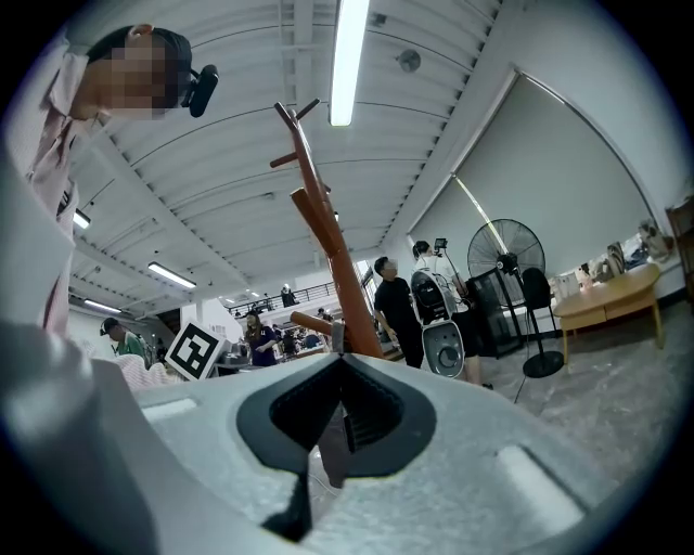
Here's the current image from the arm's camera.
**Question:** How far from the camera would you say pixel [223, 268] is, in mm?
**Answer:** About 2940mm.

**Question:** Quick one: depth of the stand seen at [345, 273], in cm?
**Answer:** The stand seen at [345, 273] sits about 21.2cm away.

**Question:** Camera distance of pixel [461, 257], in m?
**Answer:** About 2.440m.

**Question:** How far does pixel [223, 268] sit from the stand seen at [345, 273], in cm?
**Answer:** Best guess: 371.8cm.

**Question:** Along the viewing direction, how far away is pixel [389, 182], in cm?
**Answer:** That's 242.3cm.

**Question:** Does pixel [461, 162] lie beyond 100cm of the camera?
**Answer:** yes

